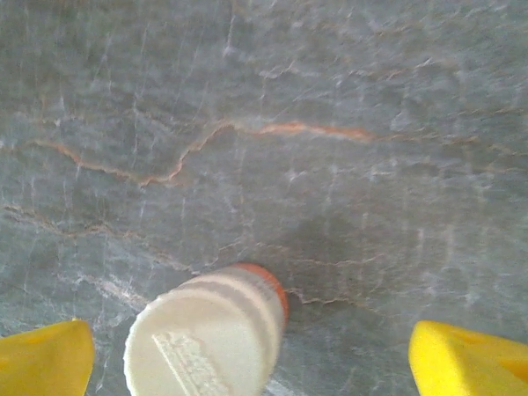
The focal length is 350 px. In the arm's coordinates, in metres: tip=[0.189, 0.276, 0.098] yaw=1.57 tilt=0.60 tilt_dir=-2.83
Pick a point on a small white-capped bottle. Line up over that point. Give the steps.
Small white-capped bottle: at (202, 343)
Spot straight below the gripper: (251, 337)
Gap right in the image ~ -0.012 m
Gap up in the image ~ -0.001 m
Image right, in the arm's axes = (cos(yaw), sin(yaw)) = (cos(1.57), sin(1.57)) = (0.001, 1.000)
Image up, in the arm's axes = (-sin(yaw), cos(yaw)) = (-1.000, 0.001)
Move = gap right * image right + gap up * image up = -0.012 * (0.001, 1.000) + (-0.001) * (-1.000, 0.001) = (0.001, -0.012) m
Goal = tip + move = (0.189, 0.276) + (0.001, -0.012) = (0.190, 0.264) m
Distance to move = sqrt(0.001**2 + (-0.012)**2) = 0.012 m
Lined up before moving (within 0.02 m)? 0.012 < 0.02, so yes
